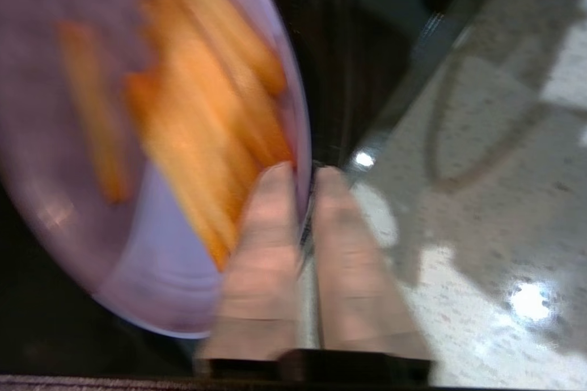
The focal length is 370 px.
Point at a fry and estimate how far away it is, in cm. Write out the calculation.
Location: (76, 37)
Edges: (72, 23), (116, 202)
Span in the image = sqrt((116 - 72)^2 + (202 - 23)^2) = 184 px
Real span: about 9.2 cm
Depth = focal length * real span / span in the image = 370 * 9.2 / 184 = 18.5 cm
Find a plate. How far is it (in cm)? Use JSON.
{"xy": [126, 247], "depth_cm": 19.8}
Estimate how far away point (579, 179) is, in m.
0.137
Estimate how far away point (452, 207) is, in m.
0.170
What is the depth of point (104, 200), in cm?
20.1
